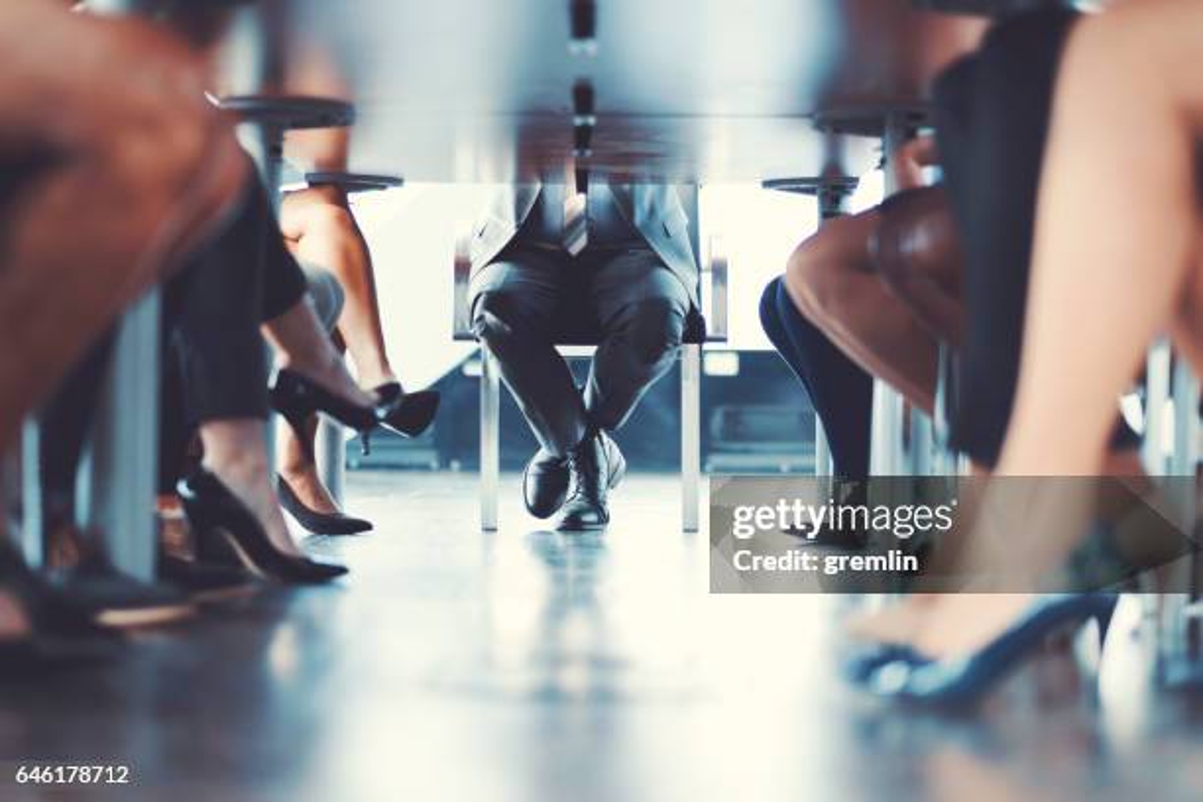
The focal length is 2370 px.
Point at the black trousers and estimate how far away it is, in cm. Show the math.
Location: (230, 315)
Edges: (205, 421), (260, 187)
Size in pixels = sqrt((260 - 205)**2 + (421 - 187)**2) = 240 px
Physical size ~ 38.0 cm
Distance = focal length * physical size / size in pixels = 2370 * 38.0 / 240 = 375.2 cm
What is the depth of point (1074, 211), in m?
2.98
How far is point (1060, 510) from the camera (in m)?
3.05
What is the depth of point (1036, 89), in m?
3.07
